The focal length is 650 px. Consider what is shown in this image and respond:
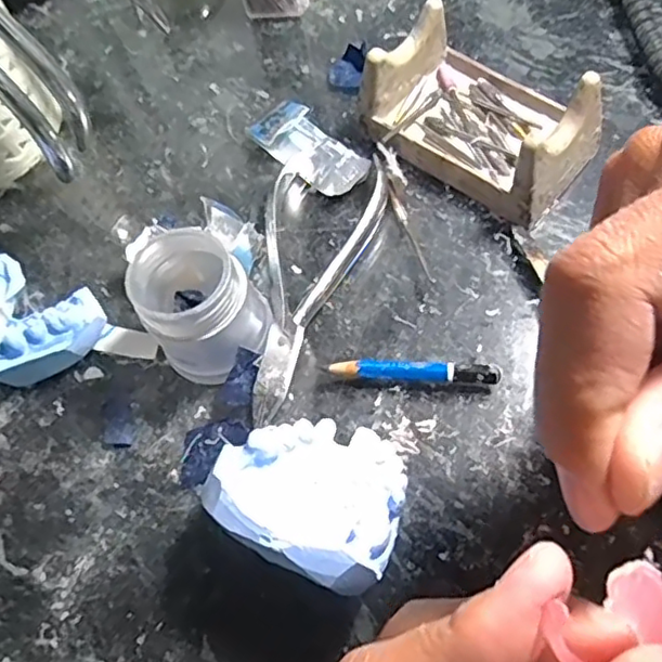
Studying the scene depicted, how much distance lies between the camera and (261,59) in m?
0.342

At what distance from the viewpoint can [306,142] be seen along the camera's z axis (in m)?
0.309

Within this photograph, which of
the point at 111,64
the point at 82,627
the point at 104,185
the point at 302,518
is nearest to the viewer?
the point at 302,518

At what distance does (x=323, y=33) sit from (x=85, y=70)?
0.128m

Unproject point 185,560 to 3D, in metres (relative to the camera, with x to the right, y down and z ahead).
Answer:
(-0.050, 0.080, 0.237)

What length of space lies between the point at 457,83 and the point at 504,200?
7.4cm

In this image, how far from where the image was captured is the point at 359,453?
0.761 ft

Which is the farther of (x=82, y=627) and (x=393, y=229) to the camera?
(x=393, y=229)

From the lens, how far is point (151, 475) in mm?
252

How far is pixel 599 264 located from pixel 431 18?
0.763ft

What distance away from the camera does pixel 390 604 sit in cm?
22.3

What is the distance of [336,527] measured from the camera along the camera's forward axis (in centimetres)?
20.1

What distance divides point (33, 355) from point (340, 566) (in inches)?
5.76

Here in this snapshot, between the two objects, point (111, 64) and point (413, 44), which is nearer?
point (413, 44)

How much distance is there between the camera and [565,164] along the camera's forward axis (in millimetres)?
266

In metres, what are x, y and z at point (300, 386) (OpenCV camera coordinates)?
(-0.011, 0.022, 0.260)

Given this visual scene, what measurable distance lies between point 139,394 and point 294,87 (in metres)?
0.172

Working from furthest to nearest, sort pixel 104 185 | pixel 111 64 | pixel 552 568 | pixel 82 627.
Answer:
1. pixel 111 64
2. pixel 104 185
3. pixel 82 627
4. pixel 552 568

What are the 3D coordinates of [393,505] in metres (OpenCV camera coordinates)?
(0.021, 0.056, 0.212)

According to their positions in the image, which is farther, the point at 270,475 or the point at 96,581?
the point at 96,581

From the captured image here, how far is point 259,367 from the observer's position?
25.7 centimetres

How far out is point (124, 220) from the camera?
305 millimetres

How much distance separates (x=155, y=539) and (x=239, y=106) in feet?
0.676
